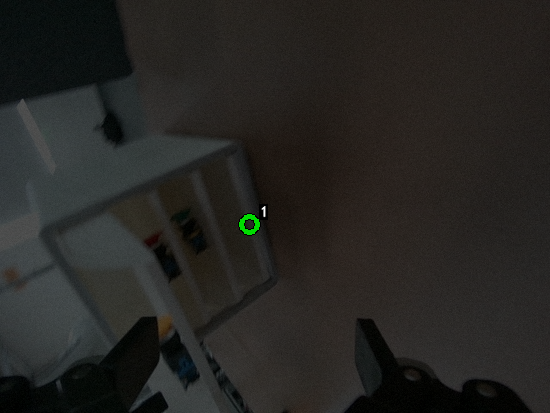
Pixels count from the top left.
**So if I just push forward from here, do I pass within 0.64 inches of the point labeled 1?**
No.

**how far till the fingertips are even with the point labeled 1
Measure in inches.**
Approx. 16.0 inches.

